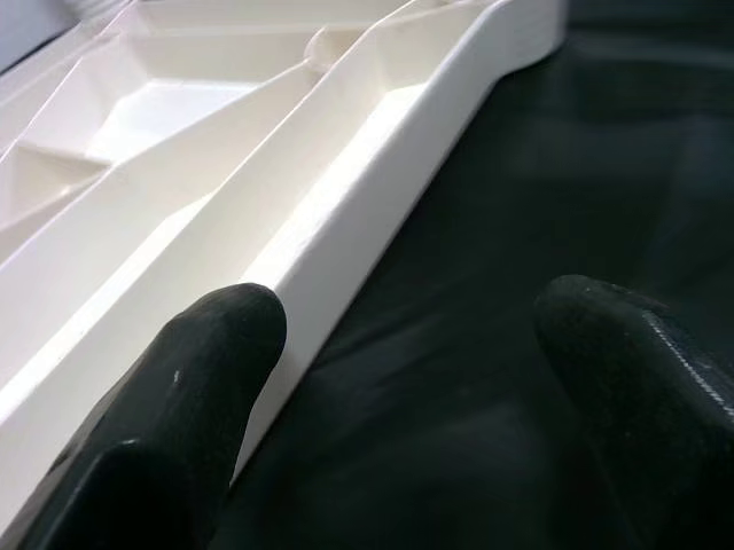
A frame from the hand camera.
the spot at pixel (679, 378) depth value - 6 centimeters
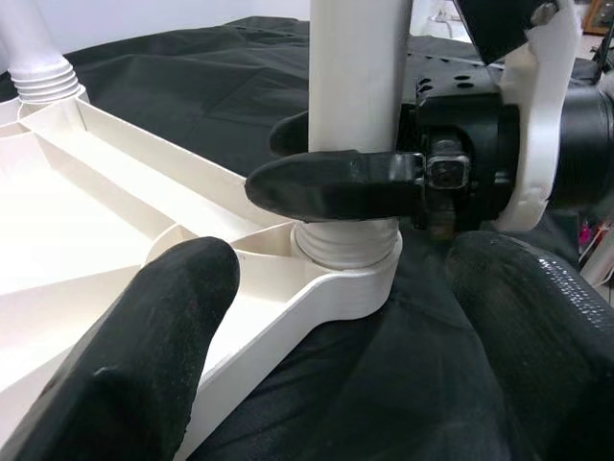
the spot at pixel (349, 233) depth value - 16 centimeters
